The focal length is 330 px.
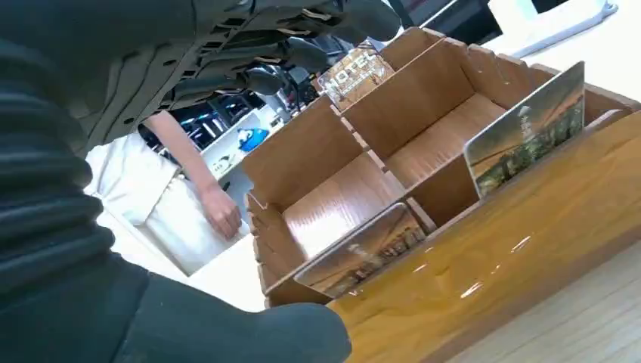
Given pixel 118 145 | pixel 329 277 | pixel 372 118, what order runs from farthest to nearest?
1. pixel 118 145
2. pixel 372 118
3. pixel 329 277

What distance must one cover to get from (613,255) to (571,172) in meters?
0.05

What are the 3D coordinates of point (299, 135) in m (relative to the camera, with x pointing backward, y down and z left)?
(-0.278, -0.044, 0.025)

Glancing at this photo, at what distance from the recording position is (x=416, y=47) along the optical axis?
10.54 inches

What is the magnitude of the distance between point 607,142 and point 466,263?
0.08m

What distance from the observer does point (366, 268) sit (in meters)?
0.15

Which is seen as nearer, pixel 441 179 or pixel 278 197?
pixel 441 179

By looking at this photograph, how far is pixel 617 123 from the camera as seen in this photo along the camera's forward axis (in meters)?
0.14

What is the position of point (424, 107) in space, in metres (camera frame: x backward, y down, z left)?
(-0.256, -0.063, -0.076)

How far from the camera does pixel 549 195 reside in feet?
0.48

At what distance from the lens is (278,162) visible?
28.2 cm

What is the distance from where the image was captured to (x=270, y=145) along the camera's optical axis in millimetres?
277

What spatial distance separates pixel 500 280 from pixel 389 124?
143 millimetres

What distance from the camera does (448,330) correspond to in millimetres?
162

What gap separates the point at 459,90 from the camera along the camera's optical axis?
0.834 ft

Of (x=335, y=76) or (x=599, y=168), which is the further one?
(x=335, y=76)

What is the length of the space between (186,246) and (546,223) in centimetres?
62.0

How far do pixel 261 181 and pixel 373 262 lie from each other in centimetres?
16.1

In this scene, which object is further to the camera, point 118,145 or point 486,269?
point 118,145

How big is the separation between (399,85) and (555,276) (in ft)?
0.54

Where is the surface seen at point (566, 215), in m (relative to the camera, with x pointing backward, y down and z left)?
(-0.149, 0.013, -0.110)

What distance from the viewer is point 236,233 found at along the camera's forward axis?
0.67m

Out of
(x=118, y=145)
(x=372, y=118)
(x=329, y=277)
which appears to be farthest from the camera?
(x=118, y=145)
